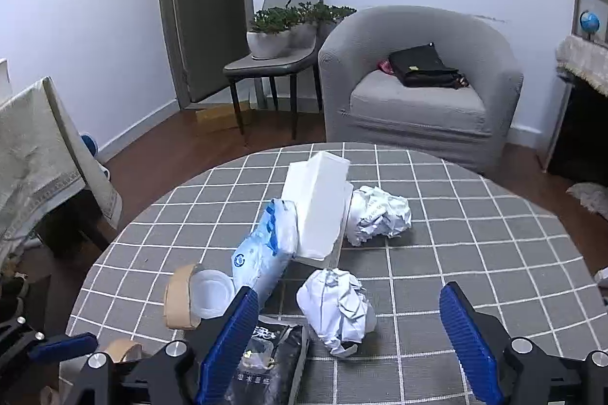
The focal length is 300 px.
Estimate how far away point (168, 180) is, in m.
1.285
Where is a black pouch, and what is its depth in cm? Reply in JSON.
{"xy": [262, 379], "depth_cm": 14.2}
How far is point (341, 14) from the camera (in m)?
1.204
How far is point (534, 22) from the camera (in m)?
1.051
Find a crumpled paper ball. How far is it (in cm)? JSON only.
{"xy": [337, 309], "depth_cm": 15.6}
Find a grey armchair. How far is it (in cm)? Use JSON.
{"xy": [418, 107], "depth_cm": 95.8}
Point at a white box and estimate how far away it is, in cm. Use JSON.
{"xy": [321, 210], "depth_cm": 19.7}
